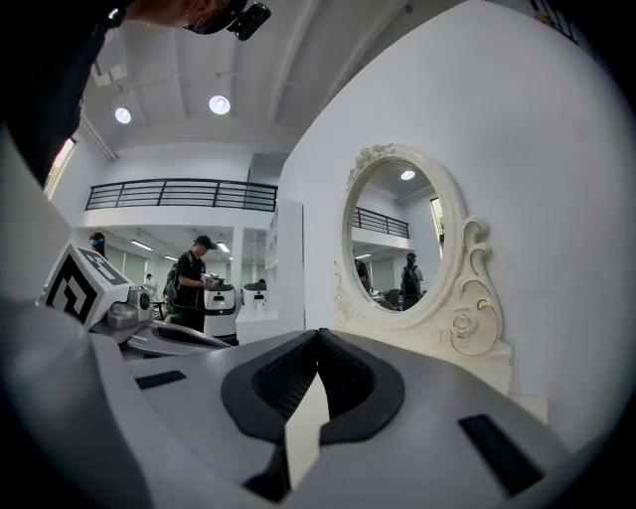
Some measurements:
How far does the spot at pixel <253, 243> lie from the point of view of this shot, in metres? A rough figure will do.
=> The spot at pixel <253, 243> sits about 4.13m away.
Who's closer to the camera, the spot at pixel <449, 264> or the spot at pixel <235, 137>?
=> That would be the spot at pixel <449, 264>.
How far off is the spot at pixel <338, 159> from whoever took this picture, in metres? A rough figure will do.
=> Depth: 0.88m.
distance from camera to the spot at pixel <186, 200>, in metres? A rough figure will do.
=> The camera is 2.73m from the spot at pixel <186, 200>.
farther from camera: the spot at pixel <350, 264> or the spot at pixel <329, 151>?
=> The more distant is the spot at pixel <329, 151>.
